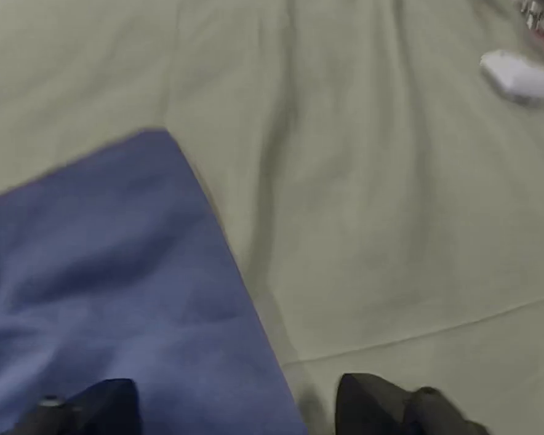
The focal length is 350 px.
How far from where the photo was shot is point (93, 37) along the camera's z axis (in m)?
0.229

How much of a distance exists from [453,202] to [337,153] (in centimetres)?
6.8

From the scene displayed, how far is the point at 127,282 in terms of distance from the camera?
0.128 m

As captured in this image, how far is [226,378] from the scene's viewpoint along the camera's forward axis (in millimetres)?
115

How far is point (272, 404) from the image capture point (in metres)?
0.111

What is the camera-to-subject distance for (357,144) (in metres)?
0.185

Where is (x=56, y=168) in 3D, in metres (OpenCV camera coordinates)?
(-0.112, -0.027, 0.159)

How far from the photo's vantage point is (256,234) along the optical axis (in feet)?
0.492

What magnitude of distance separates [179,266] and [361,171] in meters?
0.102

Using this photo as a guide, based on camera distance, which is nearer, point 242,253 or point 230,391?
point 230,391

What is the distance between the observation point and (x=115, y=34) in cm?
23.2

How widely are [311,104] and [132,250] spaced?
13.1 centimetres

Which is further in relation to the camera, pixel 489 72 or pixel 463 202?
pixel 489 72

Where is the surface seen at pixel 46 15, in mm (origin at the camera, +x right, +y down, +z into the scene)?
(-214, -199, 255)

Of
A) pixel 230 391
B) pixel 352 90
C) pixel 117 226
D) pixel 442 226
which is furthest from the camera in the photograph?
pixel 352 90

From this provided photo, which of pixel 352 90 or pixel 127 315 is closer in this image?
pixel 127 315

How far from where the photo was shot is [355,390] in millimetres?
97

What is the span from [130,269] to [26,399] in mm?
73

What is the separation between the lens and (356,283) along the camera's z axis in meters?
0.143

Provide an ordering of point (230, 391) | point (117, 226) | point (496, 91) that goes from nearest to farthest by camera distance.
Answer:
1. point (230, 391)
2. point (117, 226)
3. point (496, 91)

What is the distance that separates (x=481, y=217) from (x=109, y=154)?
198 millimetres

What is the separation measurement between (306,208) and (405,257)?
0.050 m

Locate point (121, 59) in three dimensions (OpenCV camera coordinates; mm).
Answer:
(-103, -111, 213)
